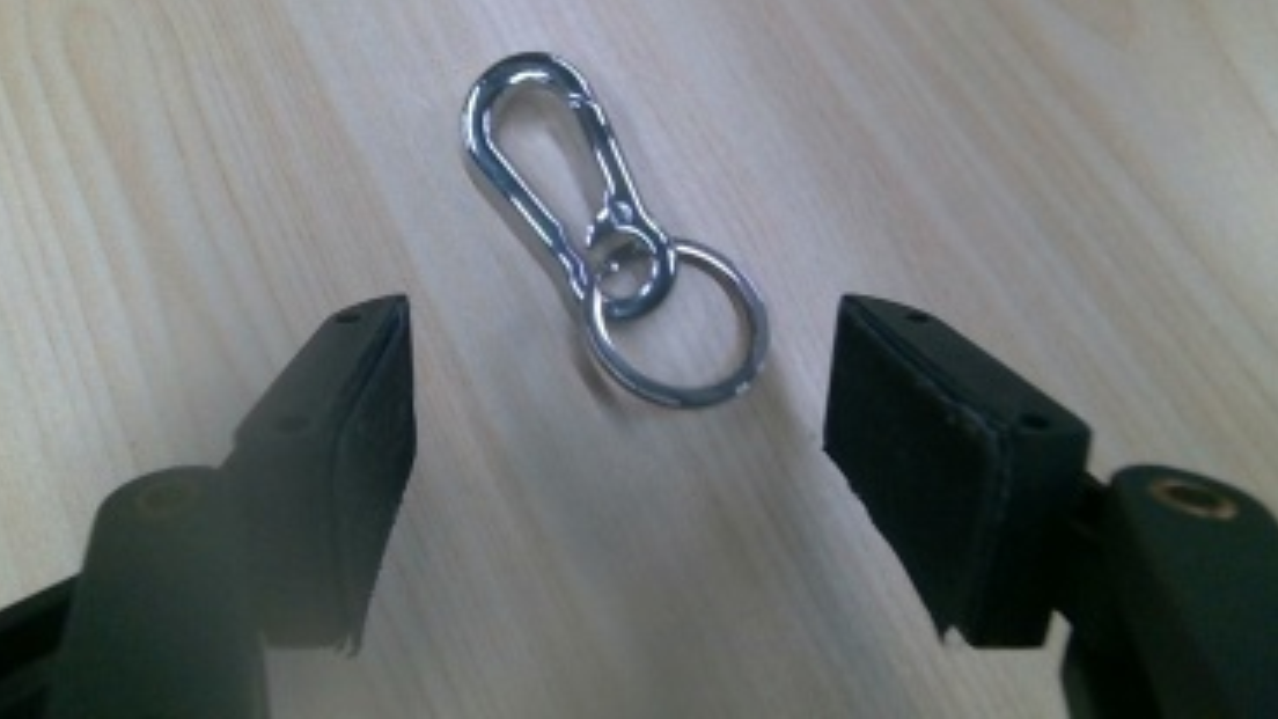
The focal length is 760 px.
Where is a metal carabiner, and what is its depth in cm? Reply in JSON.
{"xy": [533, 67], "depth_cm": 13.2}
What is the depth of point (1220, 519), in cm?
6.0
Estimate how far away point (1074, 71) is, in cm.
13.4
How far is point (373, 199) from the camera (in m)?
0.13
